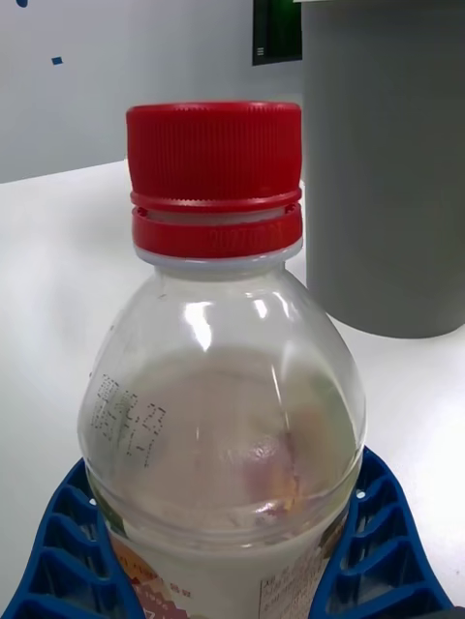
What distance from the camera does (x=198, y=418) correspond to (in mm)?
82

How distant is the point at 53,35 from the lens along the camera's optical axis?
3.984 feet

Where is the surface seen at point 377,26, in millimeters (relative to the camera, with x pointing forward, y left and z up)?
(193, -76, 147)

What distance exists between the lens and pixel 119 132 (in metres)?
1.45

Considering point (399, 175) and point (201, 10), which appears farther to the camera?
point (201, 10)

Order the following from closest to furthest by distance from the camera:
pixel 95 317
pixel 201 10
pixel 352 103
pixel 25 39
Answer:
pixel 352 103 < pixel 95 317 < pixel 25 39 < pixel 201 10

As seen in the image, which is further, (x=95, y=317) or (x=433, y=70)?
(x=95, y=317)

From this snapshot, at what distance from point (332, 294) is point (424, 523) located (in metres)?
0.18

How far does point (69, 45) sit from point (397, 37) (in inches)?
56.22

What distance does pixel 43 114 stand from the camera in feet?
4.29

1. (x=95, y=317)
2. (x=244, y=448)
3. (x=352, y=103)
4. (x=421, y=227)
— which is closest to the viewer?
(x=244, y=448)

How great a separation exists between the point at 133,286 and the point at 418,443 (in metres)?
0.29

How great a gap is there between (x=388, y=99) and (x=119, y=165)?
2.004ft

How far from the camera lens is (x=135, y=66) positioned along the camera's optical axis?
1352mm

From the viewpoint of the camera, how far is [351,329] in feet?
1.09

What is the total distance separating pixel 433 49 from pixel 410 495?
0.783 ft

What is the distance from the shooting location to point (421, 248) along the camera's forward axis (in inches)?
10.22

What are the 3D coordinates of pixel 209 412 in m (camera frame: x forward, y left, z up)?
(0.082, 0.004, -0.022)

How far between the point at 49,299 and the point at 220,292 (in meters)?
0.35

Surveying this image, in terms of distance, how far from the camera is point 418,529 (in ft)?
0.67

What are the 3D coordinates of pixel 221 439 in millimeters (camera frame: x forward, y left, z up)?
(82, 2, -27)

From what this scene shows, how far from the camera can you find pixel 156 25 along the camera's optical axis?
1.31 meters
